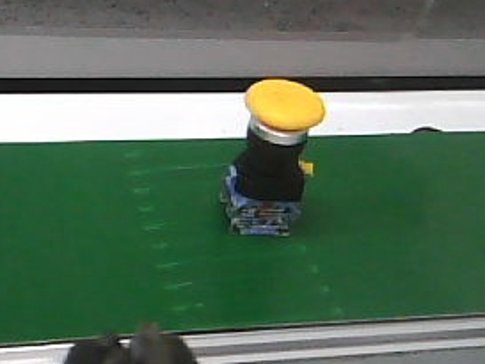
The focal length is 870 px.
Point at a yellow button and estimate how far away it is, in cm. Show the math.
Position in the image: (285, 105)
Edge pixels: (247, 104), (324, 104)
Span in pixels = 324 - 247 = 77 px
Real span ~ 3.6 cm
Depth = focal length * real span / span in pixels = 870 * 3.6 / 77 = 40.7 cm
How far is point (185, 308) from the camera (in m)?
0.40
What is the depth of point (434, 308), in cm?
41.5
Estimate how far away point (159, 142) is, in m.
0.50
